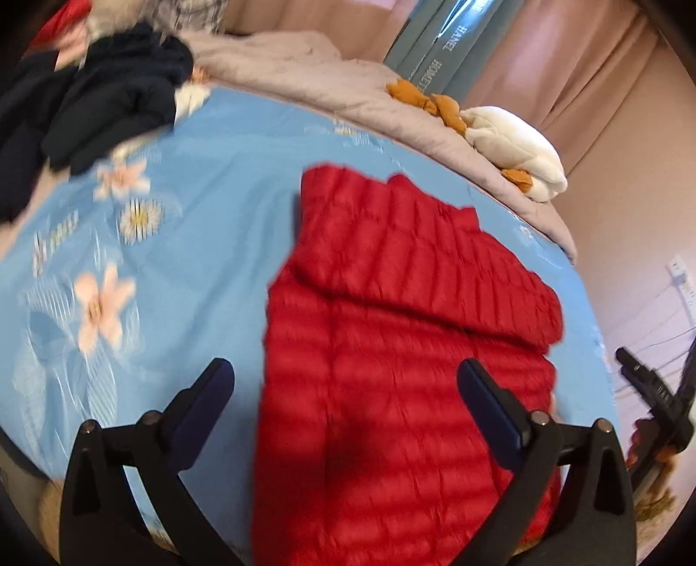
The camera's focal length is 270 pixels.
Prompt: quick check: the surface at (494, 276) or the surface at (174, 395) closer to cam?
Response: The surface at (174, 395).

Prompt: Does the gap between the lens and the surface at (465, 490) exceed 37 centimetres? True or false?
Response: False.

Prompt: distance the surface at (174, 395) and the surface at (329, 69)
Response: 100.5 centimetres.

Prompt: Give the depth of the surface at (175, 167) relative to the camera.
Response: 28.8 centimetres.

